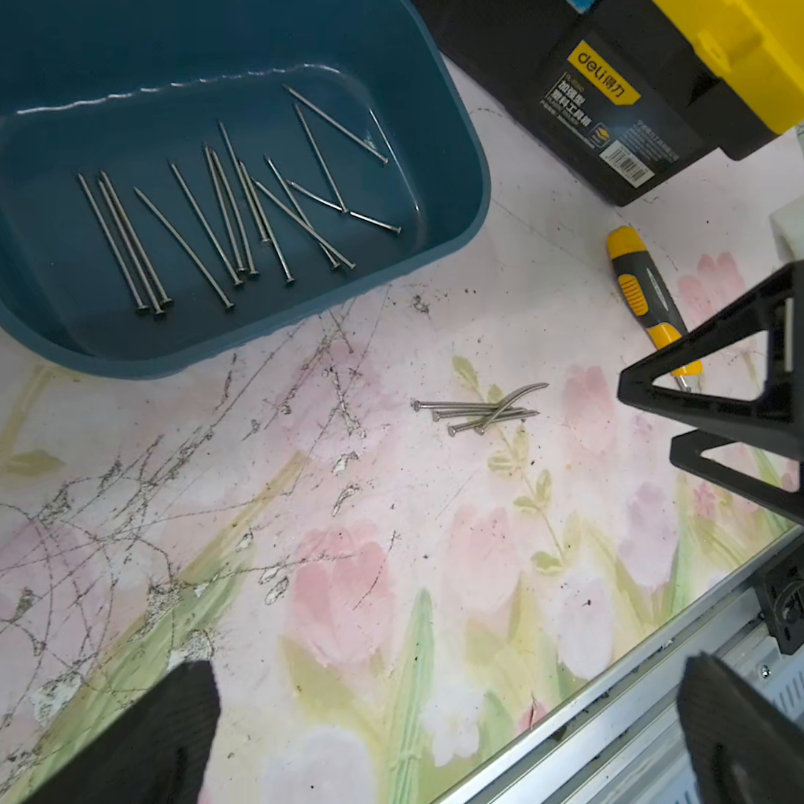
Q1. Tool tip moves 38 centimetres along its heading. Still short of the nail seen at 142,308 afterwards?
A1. No

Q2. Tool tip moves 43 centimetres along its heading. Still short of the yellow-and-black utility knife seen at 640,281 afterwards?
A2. No

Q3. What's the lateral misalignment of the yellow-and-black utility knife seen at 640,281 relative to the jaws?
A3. 15.7 centimetres right

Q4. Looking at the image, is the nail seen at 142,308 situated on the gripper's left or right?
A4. Left

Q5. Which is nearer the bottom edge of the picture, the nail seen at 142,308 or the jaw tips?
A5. The jaw tips

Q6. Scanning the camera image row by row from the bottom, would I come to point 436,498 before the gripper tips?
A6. No

